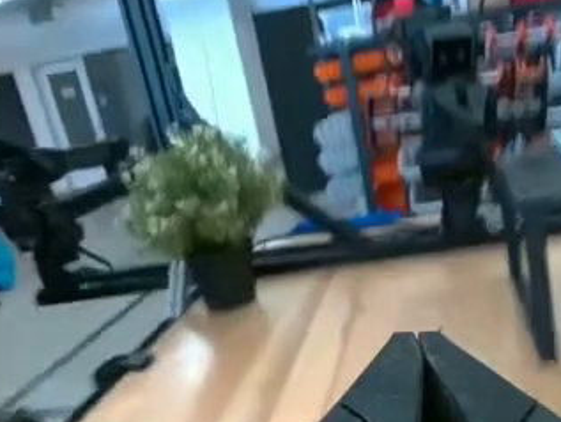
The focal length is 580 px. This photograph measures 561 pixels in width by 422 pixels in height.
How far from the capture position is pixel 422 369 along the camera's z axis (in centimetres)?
8.3

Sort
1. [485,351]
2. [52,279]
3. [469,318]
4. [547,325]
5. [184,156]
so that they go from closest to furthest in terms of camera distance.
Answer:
[547,325] < [485,351] < [469,318] < [184,156] < [52,279]

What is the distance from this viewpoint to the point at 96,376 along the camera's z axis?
600 mm

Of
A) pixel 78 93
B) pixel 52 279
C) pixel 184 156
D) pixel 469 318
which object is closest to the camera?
pixel 469 318

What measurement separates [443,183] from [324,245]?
19.3cm

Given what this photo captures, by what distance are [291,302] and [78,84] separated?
5035 millimetres

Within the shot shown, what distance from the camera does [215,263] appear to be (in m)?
0.679

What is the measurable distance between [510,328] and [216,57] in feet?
16.486

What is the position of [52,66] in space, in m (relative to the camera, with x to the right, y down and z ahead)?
(-1.911, -1.214, 5.249)

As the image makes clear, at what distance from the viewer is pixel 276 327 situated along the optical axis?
620mm

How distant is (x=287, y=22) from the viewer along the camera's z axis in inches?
180.51

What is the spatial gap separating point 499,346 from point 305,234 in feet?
1.486

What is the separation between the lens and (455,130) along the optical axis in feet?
1.766

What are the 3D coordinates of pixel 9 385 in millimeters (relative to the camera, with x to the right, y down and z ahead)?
(-1262, 829, 2807)

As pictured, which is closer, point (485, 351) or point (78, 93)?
point (485, 351)

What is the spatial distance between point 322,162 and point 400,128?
2435 millimetres

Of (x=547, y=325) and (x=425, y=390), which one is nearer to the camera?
(x=425, y=390)

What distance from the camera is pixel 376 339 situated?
1.755 feet

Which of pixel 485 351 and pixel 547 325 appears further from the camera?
pixel 485 351

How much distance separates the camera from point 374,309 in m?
0.606

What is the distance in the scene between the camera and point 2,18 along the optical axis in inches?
205.07

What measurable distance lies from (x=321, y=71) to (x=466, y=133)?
2.437 meters

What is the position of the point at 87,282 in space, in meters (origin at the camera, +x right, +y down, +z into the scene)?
(-0.285, 0.110, 0.894)
